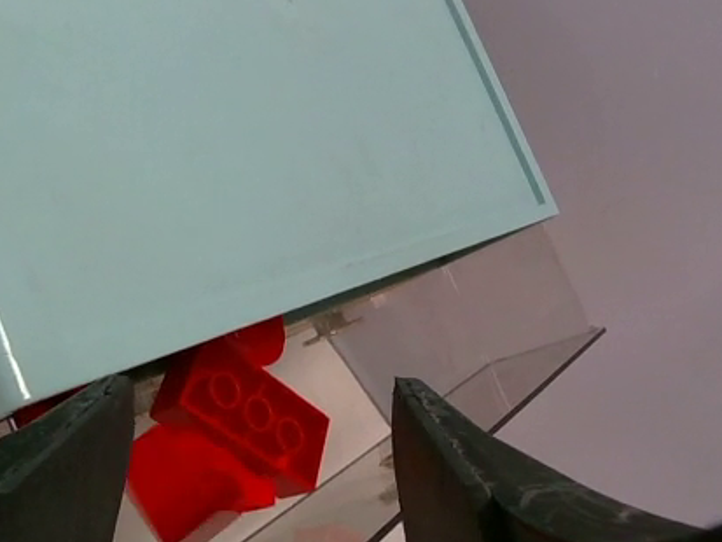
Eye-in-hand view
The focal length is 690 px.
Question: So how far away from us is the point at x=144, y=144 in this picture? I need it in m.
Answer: 0.178 m

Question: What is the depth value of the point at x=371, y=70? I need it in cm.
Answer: 29.8 cm

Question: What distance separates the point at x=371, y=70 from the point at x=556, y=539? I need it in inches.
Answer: 10.3 in

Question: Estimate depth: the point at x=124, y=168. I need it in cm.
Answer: 16.9 cm

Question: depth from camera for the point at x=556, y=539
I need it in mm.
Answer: 61 mm

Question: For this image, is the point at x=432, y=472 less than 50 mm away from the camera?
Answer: No

